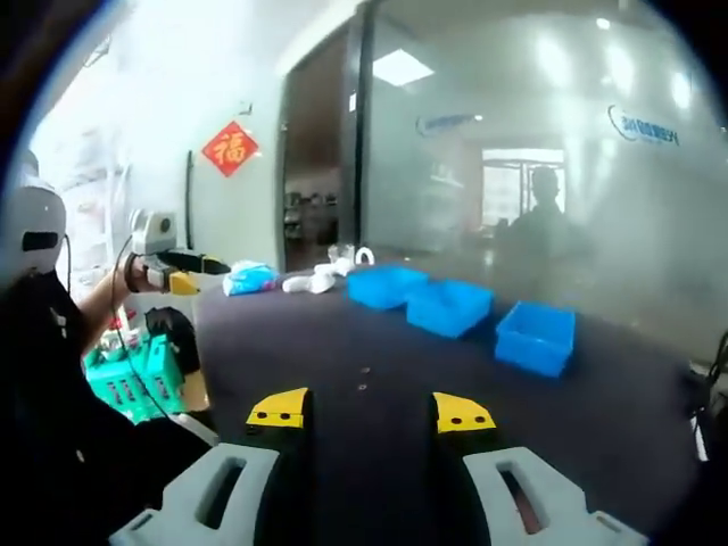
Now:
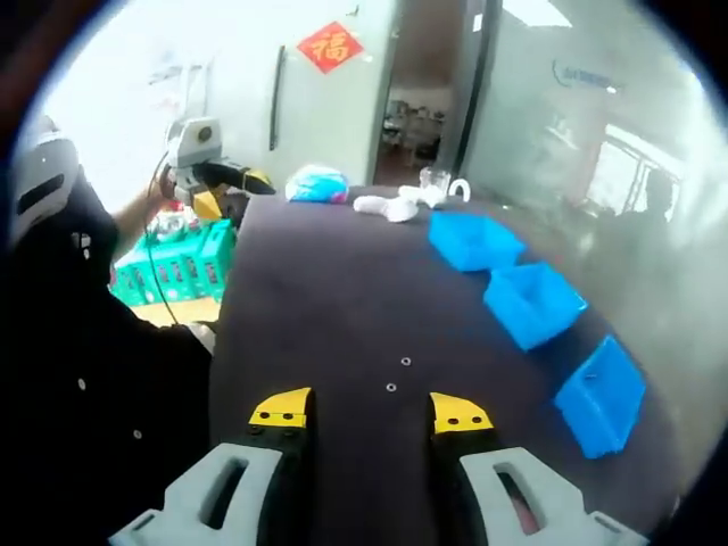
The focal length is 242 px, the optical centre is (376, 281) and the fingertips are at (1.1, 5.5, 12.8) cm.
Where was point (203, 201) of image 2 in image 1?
[179, 278]
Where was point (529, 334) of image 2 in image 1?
[455, 327]
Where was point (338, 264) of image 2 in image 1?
[287, 328]
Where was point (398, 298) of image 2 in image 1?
[342, 338]
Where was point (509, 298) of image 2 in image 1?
[430, 309]
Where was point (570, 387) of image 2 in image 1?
[502, 338]
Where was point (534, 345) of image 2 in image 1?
[462, 331]
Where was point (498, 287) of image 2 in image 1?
[419, 305]
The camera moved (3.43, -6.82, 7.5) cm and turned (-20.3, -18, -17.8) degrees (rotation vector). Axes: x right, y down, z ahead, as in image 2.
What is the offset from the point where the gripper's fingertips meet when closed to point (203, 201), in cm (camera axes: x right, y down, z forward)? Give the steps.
Match in image 1: (179, 278)
Lens distortion: too large to triangulate
Estimated depth: about 19.7 cm
Right of the camera: about -18.3 cm
Down from the camera: about -8.4 cm
From the fingertips = (right, down, depth) - fingertips = (-18.3, -8.4, 19.7) - (1.1, 5.5, 12.8) = (-19.4, -13.9, 6.9) cm
Would closing now pinch that exact spot? no
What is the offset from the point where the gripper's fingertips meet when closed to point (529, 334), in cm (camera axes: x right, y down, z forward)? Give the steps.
Match in image 1: (455, 327)
Lens distortion: too large to triangulate
Estimated depth: about 25.6 cm
Right of the camera: about 19.4 cm
Down from the camera: about 6.8 cm
From the fingertips = (right, down, depth) - fingertips = (19.4, 6.8, 25.6) - (1.1, 5.5, 12.8) = (18.3, 1.3, 12.8) cm
Would closing now pinch that exact spot? no
